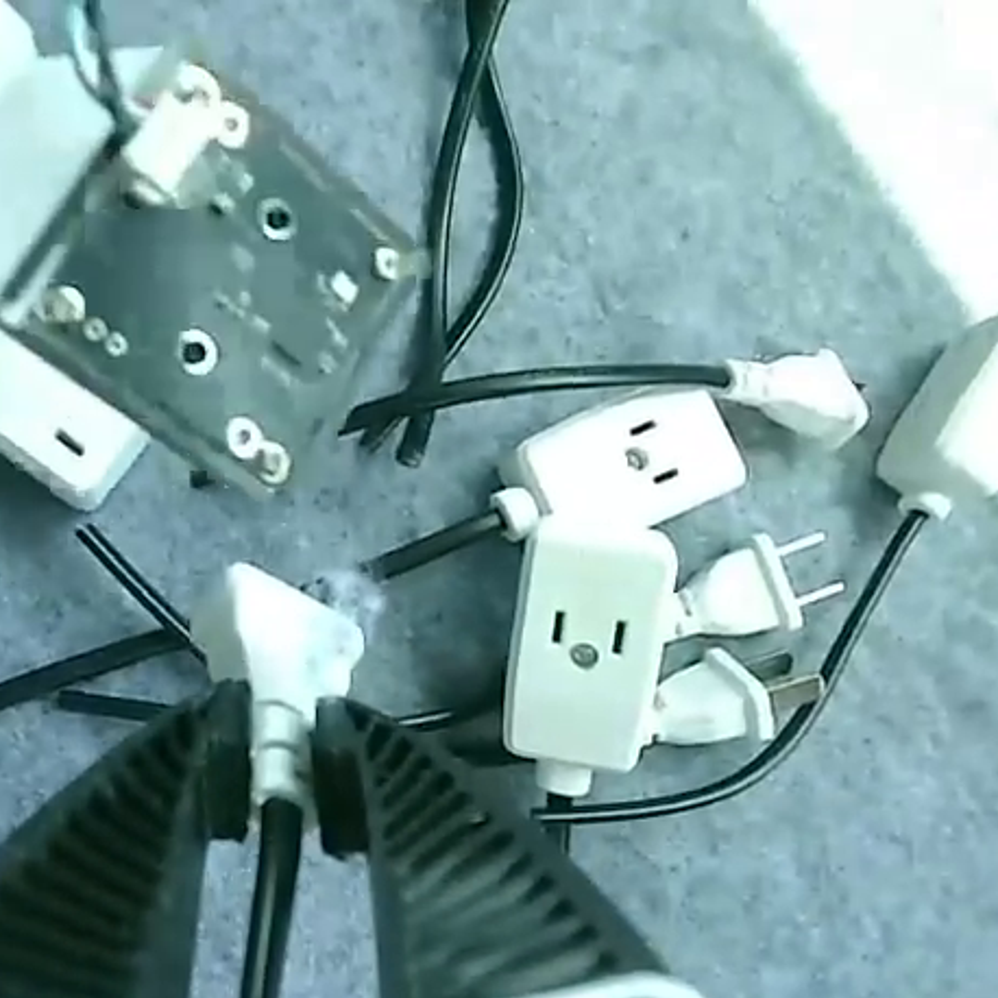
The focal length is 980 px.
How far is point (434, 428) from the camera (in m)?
0.237
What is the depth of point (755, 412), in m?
0.255
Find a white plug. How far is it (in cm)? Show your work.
Position in the image: (593, 626)
Edge pixels: (568, 794), (605, 527)
Size in pixels = √((605 − 568)² + (794 − 527)²) = 270 px
True size ≈ 5.8 cm
Depth = focal length × true size / size in pixels = 980 × 5.8 / 270 = 21.1 cm
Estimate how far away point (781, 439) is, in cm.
25.5
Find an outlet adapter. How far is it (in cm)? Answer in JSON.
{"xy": [20, 404], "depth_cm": 19.8}
